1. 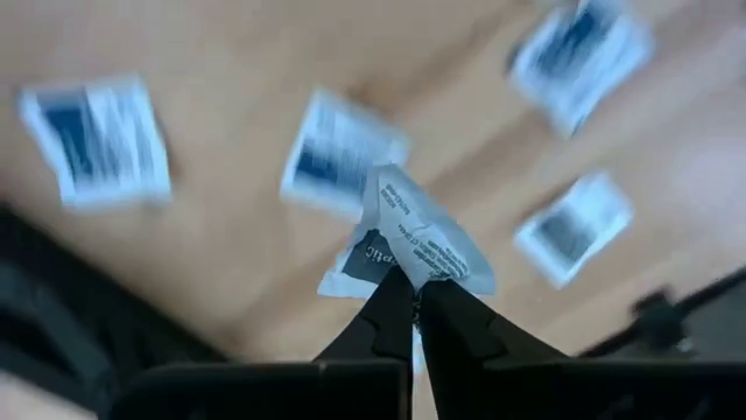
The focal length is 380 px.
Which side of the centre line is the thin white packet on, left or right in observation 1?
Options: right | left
right
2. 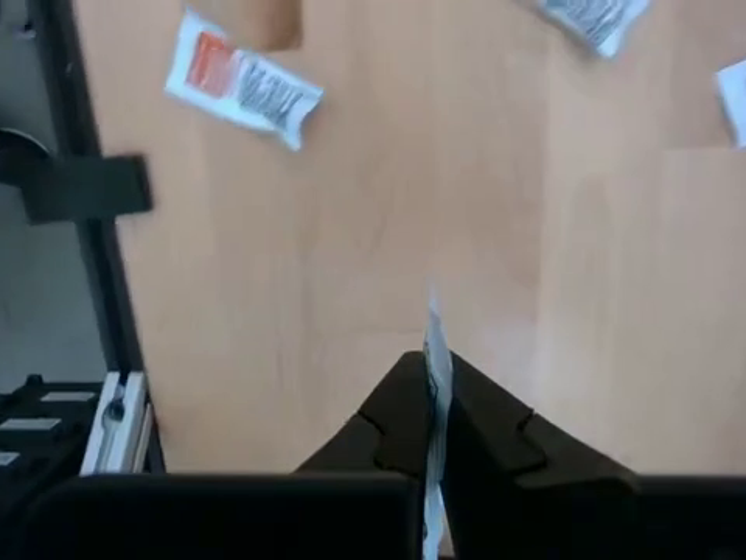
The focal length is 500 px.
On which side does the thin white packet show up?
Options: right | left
left
